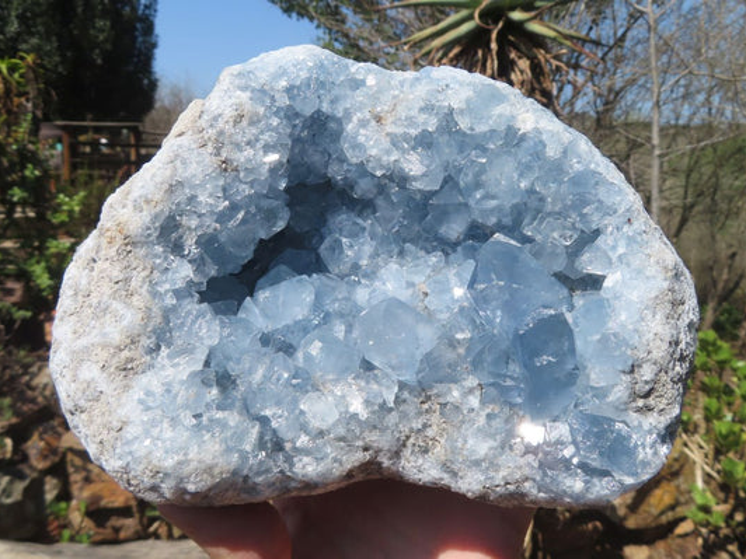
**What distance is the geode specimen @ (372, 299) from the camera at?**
approximately 8.3 inches

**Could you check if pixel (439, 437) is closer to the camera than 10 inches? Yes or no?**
yes

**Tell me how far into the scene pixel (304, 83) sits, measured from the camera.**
approximately 8.1 inches

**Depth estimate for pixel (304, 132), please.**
approximately 8.2 inches

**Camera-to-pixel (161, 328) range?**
approximately 7.8 inches

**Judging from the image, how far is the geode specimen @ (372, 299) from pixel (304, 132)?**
approximately 1.9 inches

